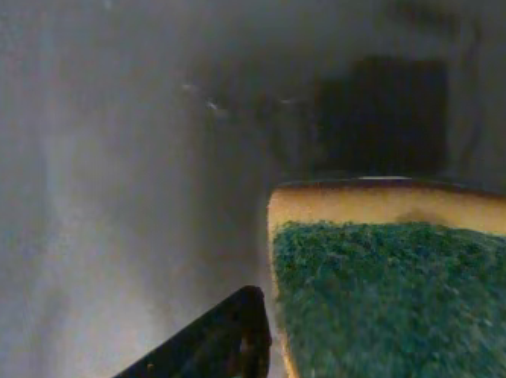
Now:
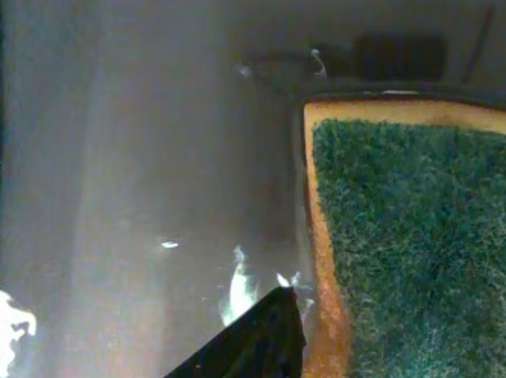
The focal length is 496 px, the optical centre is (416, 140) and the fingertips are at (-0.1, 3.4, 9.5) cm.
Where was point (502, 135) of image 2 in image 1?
[474, 234]
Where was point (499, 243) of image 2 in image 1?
[473, 349]
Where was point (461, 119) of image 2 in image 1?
[432, 214]
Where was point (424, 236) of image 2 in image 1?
[395, 339]
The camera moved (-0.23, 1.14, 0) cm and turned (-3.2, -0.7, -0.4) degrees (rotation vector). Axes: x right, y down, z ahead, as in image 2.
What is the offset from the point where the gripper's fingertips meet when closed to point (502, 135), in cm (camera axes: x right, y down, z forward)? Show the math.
Same point in image 1: (474, 234)
Lens distortion: small
Corrected for the turn = (474, 234) rotated by (3.2, 0.7, 0.4) degrees = (479, 206)
Parallax in y = 206 − 135 = 71 px
Pixels from centre = 206 − 140 = 66 px
Depth = (focal length × move down − pixels from centre × move ahead) / parallax = (496 × 1.14 − 66 × 0) / 71 = (565.44 − 0) / 71 = 565.44 / 71 = 8.0 cm
Right of the camera = (x − centre x) × depth / focal length = (502 − 416) × 8.0 / 496 = 1.4 cm
Down from the camera = (y − centre y) × depth / focal length = (135 − 140) × 8.0 / 496 = -0.1 cm
From the fingertips = (right, down, depth) − fingertips = (1.4, -0.1, 8.0) − (-0.1, 3.4, 9.5) = (1.5, -3.5, -1.5) cm
Between the fingers? no
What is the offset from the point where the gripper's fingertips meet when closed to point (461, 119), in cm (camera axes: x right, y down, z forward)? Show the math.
Same point in image 1: (432, 214)
Lens distortion: small
Corrected for the turn = (432, 214) rotated by (3.2, 0.7, 0.4) degrees = (438, 186)
Parallax in y = 186 − 119 = 67 px
Pixels from centre = 186 − 140 = 46 px
Depth = (focal length × move down − pixels from centre × move ahead) / parallax = (496 × 1.14 − 46 × 0) / 67 = (565.44 − 0) / 67 = 565.44 / 67 = 8.4 cm
Right of the camera = (x − centre x) × depth / focal length = (461 − 416) × 8.4 / 496 = 0.8 cm
Down from the camera = (y − centre y) × depth / focal length = (119 − 140) × 8.4 / 496 = -0.4 cm
From the fingertips = (right, down, depth) − fingertips = (0.8, -0.4, 8.4) − (-0.1, 3.4, 9.5) = (0.9, -3.8, -1.1) cm
Between the fingers? no
